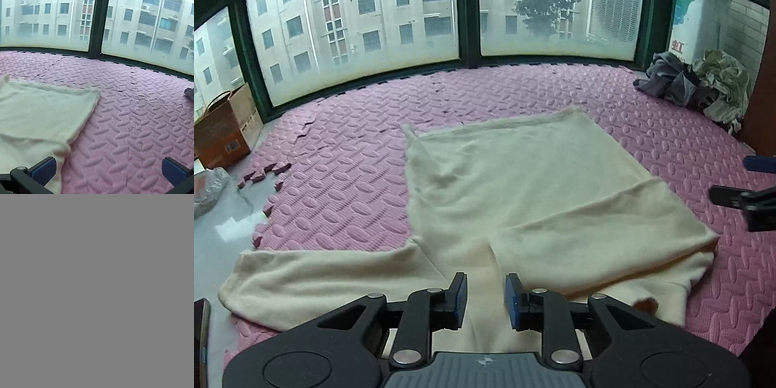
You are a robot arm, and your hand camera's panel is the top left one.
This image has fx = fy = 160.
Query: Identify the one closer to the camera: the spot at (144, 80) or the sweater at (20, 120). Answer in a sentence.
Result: For the spot at (144, 80) versus the sweater at (20, 120), closer to the camera is the sweater at (20, 120).
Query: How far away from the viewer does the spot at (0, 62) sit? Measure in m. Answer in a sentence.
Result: The spot at (0, 62) has a depth from the camera of 0.590m.
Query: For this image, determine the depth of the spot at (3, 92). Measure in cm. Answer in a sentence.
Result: Measured from the camera, the spot at (3, 92) is 36.1cm away.
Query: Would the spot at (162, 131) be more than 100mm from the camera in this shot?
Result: yes
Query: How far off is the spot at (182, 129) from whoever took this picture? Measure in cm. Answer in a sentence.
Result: The spot at (182, 129) is at a depth of 31.1cm.
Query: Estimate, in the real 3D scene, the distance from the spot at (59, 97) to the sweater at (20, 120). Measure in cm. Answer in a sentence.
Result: The 3D distance between the spot at (59, 97) and the sweater at (20, 120) comes to 11.1cm.
